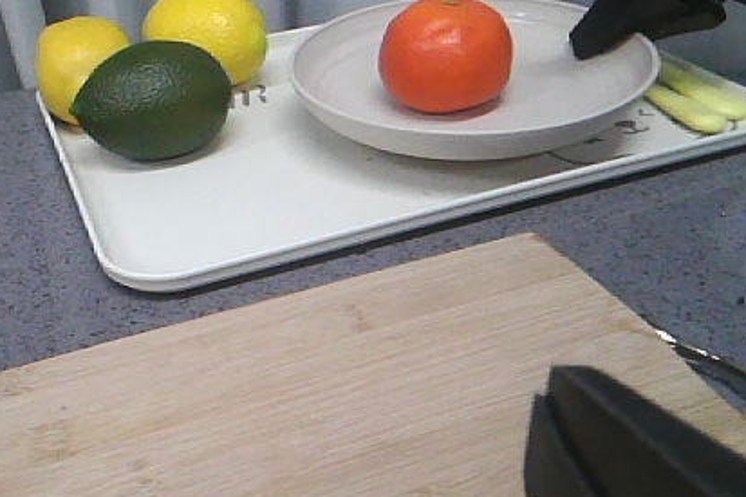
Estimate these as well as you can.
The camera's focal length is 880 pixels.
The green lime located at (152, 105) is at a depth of 46 centimetres.
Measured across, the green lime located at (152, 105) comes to 7 centimetres.
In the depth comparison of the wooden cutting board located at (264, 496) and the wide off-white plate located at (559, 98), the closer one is the wooden cutting board.
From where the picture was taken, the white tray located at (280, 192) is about 46 centimetres away.
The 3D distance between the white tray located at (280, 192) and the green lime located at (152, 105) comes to 8 centimetres.
